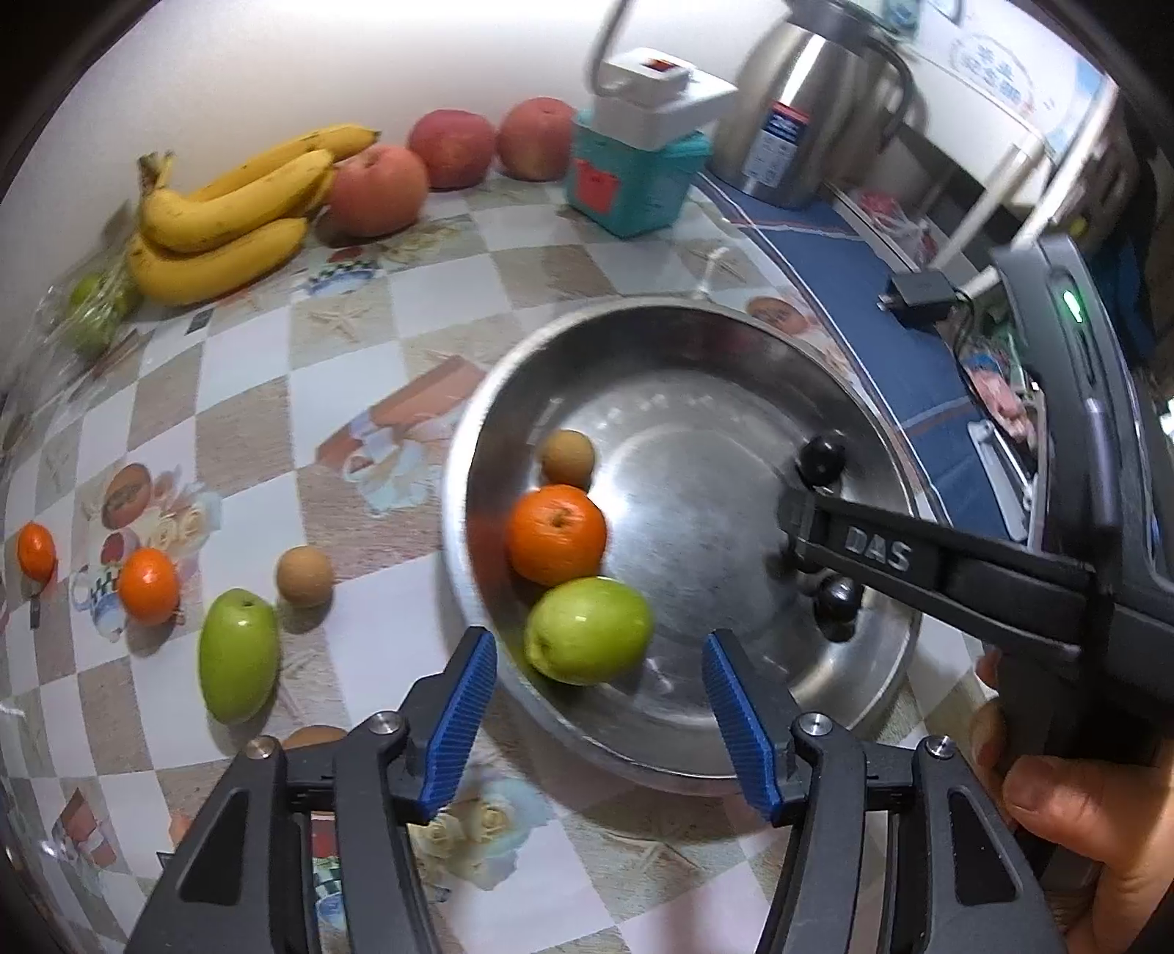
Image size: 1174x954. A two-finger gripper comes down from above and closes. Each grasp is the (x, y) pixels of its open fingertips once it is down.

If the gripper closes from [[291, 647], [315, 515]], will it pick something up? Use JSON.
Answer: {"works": true}

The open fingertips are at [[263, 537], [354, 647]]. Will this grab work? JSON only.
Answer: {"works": true}

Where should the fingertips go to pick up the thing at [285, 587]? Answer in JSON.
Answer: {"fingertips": [[290, 631], [335, 532]]}

